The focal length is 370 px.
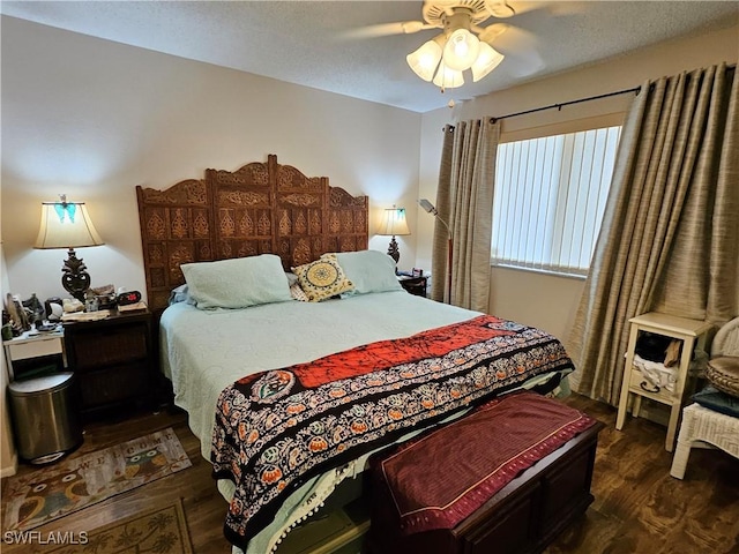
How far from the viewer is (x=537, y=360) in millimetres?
2043

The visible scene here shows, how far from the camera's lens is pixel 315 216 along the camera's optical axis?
3.47m

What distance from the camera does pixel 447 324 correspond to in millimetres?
2365

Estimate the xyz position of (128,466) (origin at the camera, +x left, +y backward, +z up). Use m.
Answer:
(1.32, -2.06, -1.05)

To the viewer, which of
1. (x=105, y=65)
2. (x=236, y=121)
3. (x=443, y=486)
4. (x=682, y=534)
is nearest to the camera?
(x=443, y=486)

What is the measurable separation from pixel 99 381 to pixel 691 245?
379cm

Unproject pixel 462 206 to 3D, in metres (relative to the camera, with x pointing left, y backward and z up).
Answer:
(-0.88, -3.56, 0.68)

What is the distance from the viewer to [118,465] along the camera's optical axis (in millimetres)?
2066

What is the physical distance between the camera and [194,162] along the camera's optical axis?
288 cm

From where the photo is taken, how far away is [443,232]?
12.6ft

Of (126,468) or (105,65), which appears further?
(105,65)

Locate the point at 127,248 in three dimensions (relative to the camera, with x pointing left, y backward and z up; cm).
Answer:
(174, -269, 20)

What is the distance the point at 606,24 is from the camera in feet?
7.01

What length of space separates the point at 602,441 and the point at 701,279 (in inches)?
46.5

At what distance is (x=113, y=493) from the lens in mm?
1872

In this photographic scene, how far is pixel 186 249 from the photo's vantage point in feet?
9.48

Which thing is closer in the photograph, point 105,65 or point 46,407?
point 46,407

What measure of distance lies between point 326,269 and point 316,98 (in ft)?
5.20

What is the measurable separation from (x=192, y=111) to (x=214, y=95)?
0.71 feet

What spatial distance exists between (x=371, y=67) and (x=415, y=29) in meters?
0.99

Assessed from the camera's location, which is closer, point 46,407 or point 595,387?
point 46,407

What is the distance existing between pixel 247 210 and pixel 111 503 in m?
2.11

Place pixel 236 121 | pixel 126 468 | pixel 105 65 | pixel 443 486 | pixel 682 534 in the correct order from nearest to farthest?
pixel 443 486, pixel 682 534, pixel 126 468, pixel 105 65, pixel 236 121
